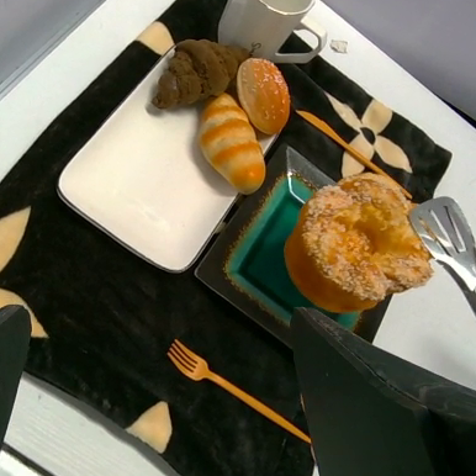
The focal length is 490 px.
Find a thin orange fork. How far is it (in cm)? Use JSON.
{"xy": [237, 391], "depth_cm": 47.5}
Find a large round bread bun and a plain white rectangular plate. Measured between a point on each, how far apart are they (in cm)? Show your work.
Large round bread bun: at (357, 246), depth ≈ 41.3 cm
Plain white rectangular plate: at (137, 184), depth ≈ 49.7 cm
Difference in the image plane ≈ 20.5 cm
Depth difference = 49.7 - 41.3 = 8.4 cm
Distance = sqrt(difference in the image plane^2 + depth difference^2) = sqrt(20.5^2 + 8.4^2) = 22.2 cm
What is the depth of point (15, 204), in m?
0.459
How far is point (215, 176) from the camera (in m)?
0.526
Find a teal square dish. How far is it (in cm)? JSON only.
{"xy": [265, 252], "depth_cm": 53.4}
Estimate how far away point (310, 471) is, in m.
0.477
